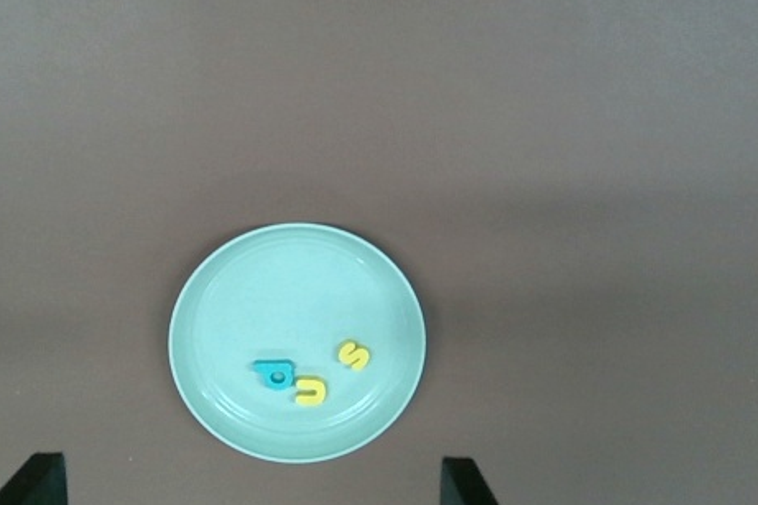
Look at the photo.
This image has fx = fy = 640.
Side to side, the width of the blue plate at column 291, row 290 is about 19.6 cm.
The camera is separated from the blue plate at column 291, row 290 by 50.2 cm.
